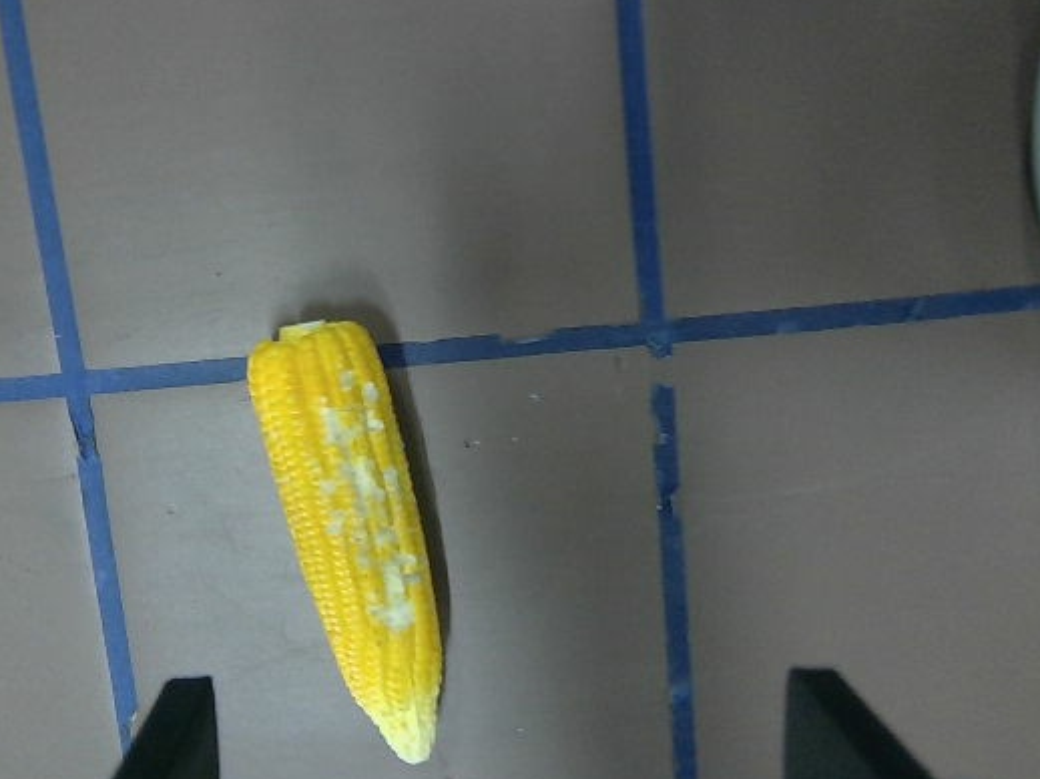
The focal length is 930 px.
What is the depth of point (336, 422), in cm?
33.7
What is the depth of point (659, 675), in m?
0.399
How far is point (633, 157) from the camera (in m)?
0.364
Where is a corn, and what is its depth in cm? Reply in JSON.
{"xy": [320, 388], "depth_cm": 33.6}
